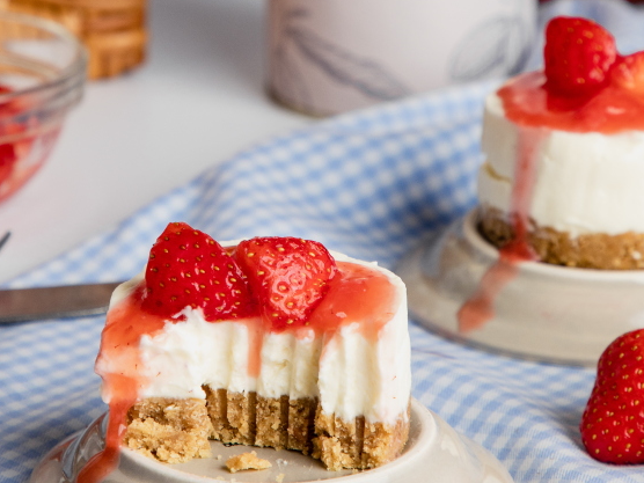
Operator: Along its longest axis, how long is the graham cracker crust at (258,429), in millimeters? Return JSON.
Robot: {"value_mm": 63}
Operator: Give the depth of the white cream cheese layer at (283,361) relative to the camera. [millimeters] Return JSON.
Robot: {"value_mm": 383}
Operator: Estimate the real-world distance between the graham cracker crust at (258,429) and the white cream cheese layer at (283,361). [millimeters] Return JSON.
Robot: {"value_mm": 16}
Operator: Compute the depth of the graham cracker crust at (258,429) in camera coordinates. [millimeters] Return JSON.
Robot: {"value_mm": 384}
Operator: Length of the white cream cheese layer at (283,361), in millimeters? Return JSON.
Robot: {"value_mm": 69}
